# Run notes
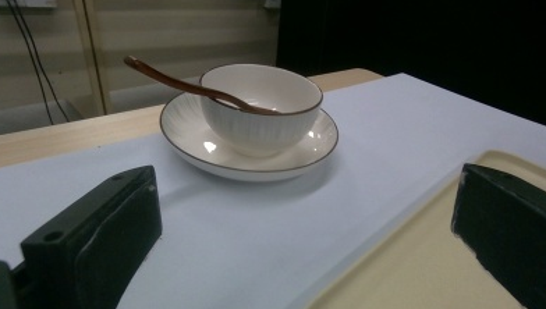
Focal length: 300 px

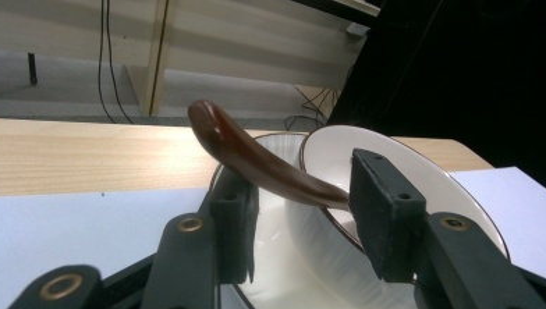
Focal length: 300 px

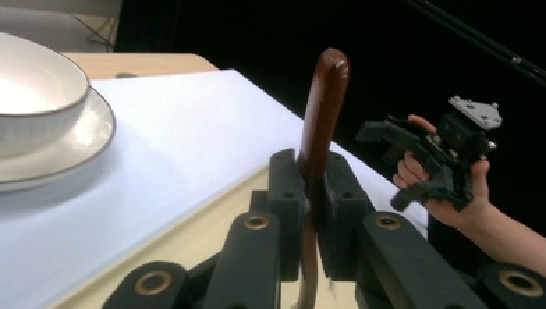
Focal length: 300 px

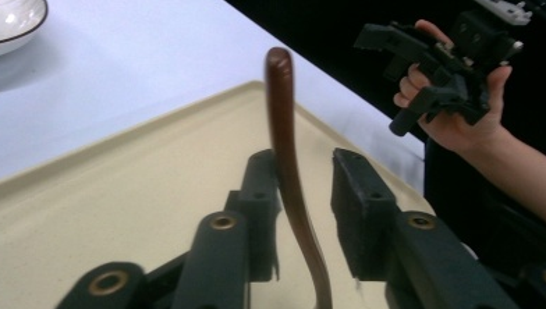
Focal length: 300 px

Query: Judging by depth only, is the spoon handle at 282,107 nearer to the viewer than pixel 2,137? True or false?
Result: true
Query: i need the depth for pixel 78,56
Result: 265mm
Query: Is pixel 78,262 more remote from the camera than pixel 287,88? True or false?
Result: true
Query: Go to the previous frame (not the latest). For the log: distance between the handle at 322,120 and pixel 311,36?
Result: 1325mm
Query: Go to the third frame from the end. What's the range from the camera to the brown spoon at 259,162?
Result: 78mm
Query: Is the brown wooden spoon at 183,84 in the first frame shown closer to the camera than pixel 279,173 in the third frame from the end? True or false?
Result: false
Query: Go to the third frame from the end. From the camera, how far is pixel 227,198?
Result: 76mm
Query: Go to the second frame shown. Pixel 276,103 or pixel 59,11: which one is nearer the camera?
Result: pixel 59,11
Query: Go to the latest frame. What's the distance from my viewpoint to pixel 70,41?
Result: 274mm
